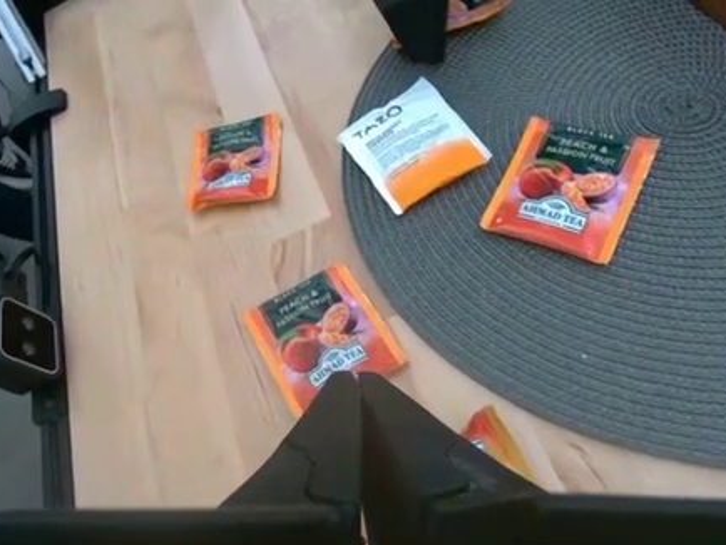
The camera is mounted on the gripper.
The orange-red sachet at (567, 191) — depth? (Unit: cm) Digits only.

28.0

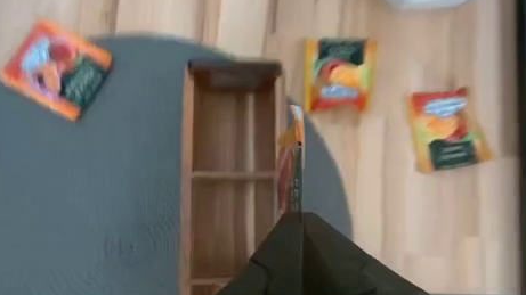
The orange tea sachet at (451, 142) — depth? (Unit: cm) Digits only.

33.9

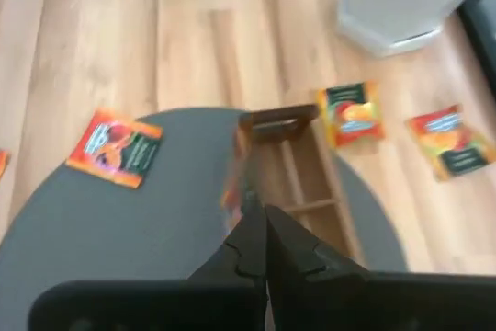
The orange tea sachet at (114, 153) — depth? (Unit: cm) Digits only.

29.4

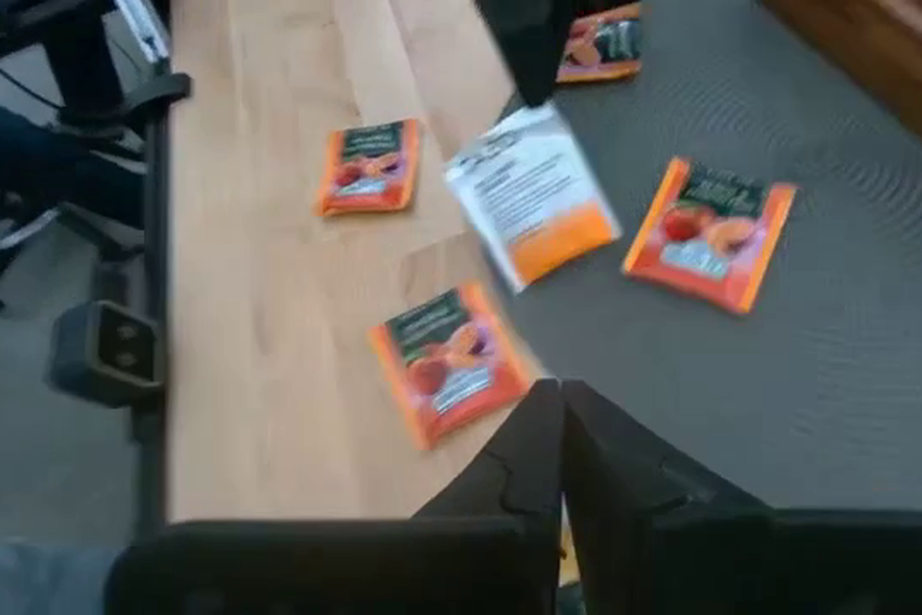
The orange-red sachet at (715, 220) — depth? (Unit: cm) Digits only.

28.8

